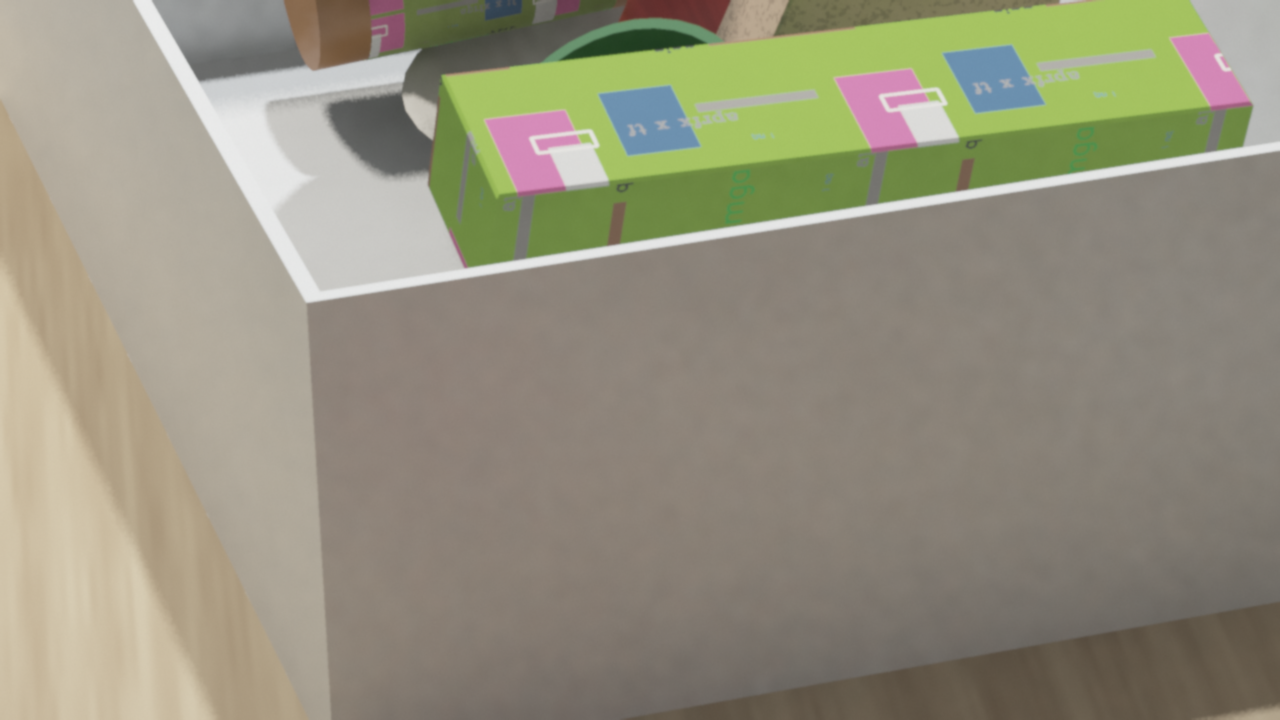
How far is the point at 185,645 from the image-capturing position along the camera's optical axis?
1.314 meters

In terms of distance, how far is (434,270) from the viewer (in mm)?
1485

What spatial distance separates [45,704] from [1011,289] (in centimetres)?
24.7

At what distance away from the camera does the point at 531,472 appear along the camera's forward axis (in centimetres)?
124.2

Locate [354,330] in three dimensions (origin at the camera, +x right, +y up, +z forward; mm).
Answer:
(-63, 7, 1213)

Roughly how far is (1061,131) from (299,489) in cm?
20.1

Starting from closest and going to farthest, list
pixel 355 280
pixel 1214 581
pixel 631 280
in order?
pixel 631 280 → pixel 1214 581 → pixel 355 280

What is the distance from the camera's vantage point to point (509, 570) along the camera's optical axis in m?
1.252

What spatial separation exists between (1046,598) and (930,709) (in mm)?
43

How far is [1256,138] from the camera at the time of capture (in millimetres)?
1457

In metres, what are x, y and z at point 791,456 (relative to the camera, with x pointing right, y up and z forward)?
(0.035, -0.022, 1.261)

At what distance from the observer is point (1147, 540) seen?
130.0cm

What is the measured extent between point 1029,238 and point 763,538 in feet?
0.304

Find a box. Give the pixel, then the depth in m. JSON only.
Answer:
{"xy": [820, 123], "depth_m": 1.283}

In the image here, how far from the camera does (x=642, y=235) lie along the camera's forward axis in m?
1.273

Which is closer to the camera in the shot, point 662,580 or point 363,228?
point 662,580

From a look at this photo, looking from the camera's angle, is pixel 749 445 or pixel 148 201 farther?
pixel 148 201

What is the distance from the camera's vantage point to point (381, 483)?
1.232 metres
